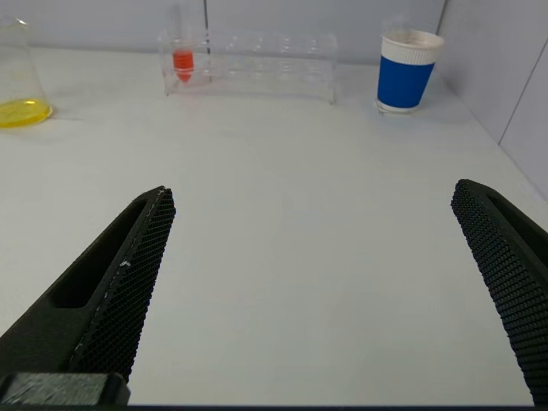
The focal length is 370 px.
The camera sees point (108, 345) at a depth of 3 inches.
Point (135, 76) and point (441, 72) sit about 20 inches from each other.
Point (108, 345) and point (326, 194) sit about 12 inches from each other.
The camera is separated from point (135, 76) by 23 inches.
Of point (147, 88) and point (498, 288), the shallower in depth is point (498, 288).
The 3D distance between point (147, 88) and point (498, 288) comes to 21 inches.
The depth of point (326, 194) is 14 inches.
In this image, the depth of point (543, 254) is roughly 4 inches.
